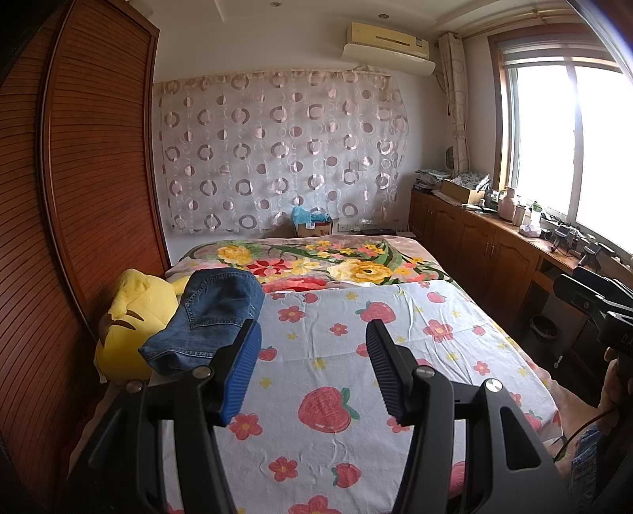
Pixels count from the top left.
(1) How far is point (513,272) from where the picture was taken? Reply in plain English.
Solution: It's 1.11 m away.
(2) In terms of distance from the camera, does point (418,235) exceed point (497,129)? Return a boolean.
Solution: true
(3) how far apart point (418,235) and point (513,272)
Reply in plain English.
Solution: Approximately 1.15 m.
(4) Is point (243,191) less than 1.1 m away from where the picture was taken? Return a boolean.
Solution: false
(5) Range to point (488,232)? Reply in plain English.
Solution: I'd say 1.31 m.
(6) Checking: how far is point (430,154) from my camera right now? Reply in plain English.
Solution: I'd estimate 2.07 m.
